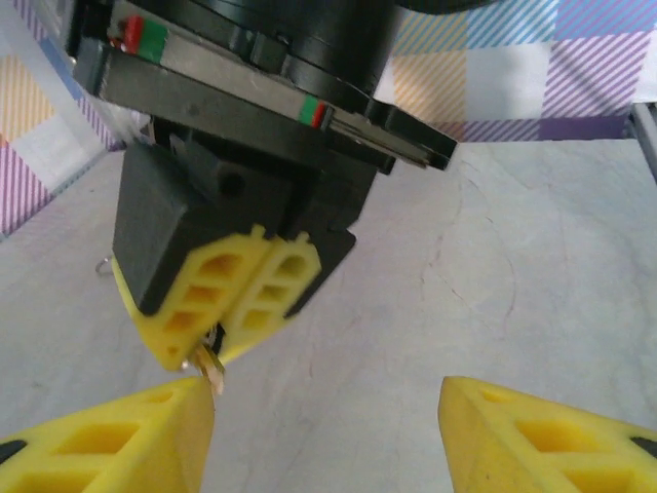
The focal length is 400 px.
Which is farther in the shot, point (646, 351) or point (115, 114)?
point (115, 114)

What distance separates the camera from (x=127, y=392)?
0.299 meters

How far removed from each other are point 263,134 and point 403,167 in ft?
1.246

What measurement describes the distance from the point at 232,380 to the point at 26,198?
0.475 m

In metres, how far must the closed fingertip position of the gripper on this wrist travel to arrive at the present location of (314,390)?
0.188

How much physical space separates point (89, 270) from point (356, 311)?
29.5 cm

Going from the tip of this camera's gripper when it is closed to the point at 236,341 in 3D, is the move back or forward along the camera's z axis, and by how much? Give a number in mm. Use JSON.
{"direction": "forward", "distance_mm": 36}

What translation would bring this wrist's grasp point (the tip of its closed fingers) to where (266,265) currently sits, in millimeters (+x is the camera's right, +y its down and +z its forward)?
(-16, -30, 15)

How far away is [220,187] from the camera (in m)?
0.089

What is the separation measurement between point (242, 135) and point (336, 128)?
0.091 ft

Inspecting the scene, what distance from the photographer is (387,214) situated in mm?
390

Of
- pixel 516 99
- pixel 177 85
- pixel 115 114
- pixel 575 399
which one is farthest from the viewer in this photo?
pixel 115 114

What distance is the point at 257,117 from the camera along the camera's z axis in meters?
0.080

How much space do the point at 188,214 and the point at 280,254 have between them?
2.9 centimetres

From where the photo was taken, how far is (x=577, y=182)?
0.367 meters

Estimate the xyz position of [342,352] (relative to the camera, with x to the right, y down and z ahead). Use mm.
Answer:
(14, 75, 288)

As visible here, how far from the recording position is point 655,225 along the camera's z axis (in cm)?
31.2

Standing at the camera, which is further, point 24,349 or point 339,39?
point 24,349

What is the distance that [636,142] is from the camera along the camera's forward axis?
394 millimetres

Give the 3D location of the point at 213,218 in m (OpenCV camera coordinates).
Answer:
(-0.024, -0.007, 0.090)

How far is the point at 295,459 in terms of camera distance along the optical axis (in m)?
0.240

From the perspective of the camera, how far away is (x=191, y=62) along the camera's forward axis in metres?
0.071

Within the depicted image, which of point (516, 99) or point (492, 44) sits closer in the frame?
point (492, 44)

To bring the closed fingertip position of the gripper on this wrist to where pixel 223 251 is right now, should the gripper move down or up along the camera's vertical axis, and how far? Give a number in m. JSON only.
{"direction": "up", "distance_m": 0.034}

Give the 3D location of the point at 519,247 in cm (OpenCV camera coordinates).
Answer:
(16.0, -0.1, 32.5)

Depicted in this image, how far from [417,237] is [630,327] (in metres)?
0.164

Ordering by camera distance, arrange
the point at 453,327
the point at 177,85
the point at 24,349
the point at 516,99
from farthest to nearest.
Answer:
1. the point at 516,99
2. the point at 24,349
3. the point at 453,327
4. the point at 177,85
